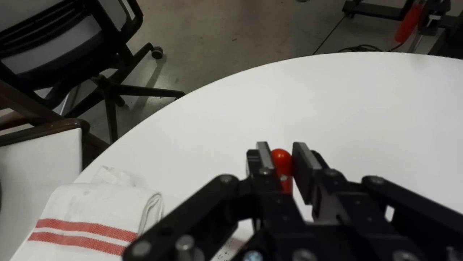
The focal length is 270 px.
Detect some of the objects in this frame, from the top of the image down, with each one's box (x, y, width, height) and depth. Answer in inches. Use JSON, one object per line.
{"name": "black office chair", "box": [0, 0, 185, 143], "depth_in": 31.8}
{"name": "brown wooden chair", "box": [0, 80, 109, 86], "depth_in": 23.3}
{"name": "brown wooden chair", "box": [0, 119, 90, 141], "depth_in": 23.9}
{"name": "white towel", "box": [11, 167, 152, 94], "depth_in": 11.4}

